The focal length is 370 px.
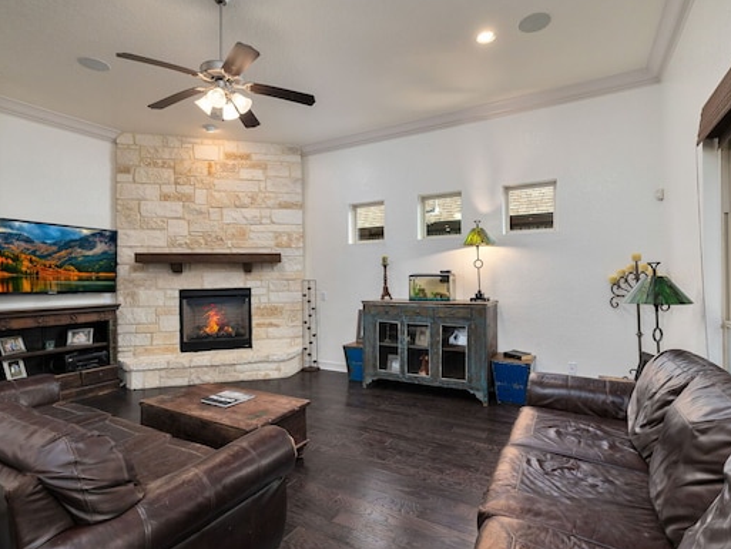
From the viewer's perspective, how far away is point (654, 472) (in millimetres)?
1427

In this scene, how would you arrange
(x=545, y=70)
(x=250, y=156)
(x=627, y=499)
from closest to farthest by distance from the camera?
1. (x=627, y=499)
2. (x=545, y=70)
3. (x=250, y=156)

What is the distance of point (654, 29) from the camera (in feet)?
9.46

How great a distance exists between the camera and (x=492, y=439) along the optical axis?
2940 millimetres

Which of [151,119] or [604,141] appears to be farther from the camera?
[151,119]

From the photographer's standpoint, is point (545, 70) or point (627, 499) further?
point (545, 70)

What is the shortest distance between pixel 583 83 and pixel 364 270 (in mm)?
3169

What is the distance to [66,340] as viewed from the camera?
446 cm

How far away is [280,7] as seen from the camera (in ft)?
8.80

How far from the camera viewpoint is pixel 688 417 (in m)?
1.35

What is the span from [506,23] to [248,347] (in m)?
4.61

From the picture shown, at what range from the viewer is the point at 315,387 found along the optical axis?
14.7 feet

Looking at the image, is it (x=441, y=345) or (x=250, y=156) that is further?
(x=250, y=156)

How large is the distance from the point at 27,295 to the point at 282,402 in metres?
3.54

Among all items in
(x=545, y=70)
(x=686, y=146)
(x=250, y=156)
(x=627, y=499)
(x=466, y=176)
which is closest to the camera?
(x=627, y=499)

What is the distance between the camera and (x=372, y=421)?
11.0 ft

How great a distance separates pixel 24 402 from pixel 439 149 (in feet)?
14.6

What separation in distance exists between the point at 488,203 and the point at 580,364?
1963mm

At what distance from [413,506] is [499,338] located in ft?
8.25

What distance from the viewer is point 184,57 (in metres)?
3.27

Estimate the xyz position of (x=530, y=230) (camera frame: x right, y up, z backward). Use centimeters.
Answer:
(181, 48, -407)

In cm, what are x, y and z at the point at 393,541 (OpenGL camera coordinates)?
(14, -132, -184)

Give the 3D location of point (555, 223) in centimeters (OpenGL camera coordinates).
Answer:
(202, 55, -394)
